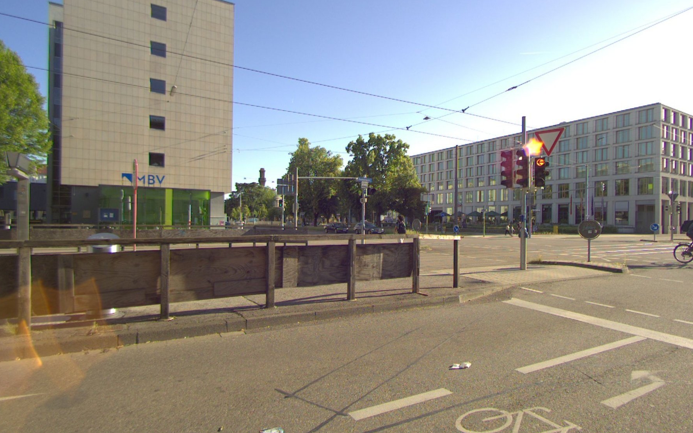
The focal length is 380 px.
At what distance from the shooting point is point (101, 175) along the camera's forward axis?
33.7 m

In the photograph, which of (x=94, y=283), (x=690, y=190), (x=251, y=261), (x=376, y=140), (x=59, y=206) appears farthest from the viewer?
(x=690, y=190)

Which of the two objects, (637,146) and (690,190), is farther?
(690,190)

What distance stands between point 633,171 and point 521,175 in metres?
78.8

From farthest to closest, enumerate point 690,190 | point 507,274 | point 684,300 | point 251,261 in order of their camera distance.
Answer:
1. point 690,190
2. point 507,274
3. point 684,300
4. point 251,261

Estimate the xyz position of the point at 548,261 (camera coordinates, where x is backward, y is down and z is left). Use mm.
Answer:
(-12937, 1466, -6829)

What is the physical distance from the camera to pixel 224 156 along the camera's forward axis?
38956 millimetres

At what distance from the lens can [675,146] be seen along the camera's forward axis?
73.5m

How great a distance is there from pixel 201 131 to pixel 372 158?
102 feet

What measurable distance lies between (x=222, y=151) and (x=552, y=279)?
1385 inches

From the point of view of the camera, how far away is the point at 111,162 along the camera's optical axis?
34094mm

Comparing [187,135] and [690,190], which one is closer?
[187,135]

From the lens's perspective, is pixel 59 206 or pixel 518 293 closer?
pixel 518 293

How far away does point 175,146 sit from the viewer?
120 ft

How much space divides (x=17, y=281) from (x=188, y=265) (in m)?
1.77

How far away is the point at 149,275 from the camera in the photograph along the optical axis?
4.99 meters

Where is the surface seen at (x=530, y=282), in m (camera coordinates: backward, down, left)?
(-8.90, 1.48, -4.27)

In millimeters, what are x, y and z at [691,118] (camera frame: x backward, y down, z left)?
(-77186, -18953, -69690)

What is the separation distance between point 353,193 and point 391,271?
6318 cm

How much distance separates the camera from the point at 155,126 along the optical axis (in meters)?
35.9

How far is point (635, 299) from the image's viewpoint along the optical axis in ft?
23.8

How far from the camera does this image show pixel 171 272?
16.8 ft

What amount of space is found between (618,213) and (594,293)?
82.3 meters
